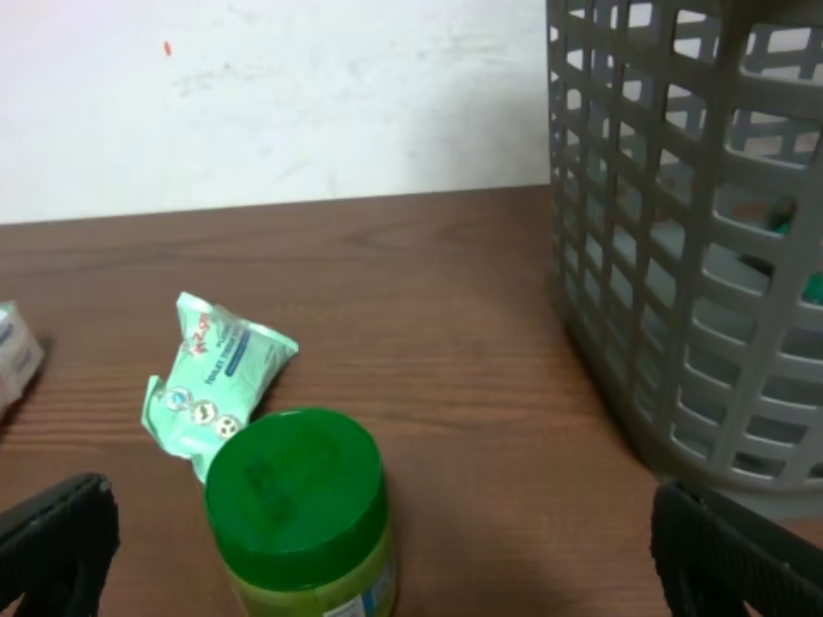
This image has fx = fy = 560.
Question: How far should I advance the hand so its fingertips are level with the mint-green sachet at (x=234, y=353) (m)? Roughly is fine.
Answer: The mint-green sachet at (x=234, y=353): 0.22 metres.

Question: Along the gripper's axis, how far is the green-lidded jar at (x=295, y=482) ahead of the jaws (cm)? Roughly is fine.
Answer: Something like 8 centimetres.

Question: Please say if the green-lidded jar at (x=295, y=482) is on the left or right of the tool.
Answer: Pretty sure it's left.

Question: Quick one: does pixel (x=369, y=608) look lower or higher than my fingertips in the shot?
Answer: Pixel (x=369, y=608) is lower in the shot.

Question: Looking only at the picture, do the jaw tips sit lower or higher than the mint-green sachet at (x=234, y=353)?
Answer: The jaw tips are lower in the picture.

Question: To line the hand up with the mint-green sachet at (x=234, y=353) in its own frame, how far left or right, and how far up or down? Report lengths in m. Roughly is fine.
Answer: Shift 0.09 metres to the left and 0.10 metres down.

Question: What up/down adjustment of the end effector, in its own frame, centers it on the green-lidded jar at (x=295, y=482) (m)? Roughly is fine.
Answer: The gripper's vertical error to the green-lidded jar at (x=295, y=482), expressed in its own frame, is 0.07 metres down.

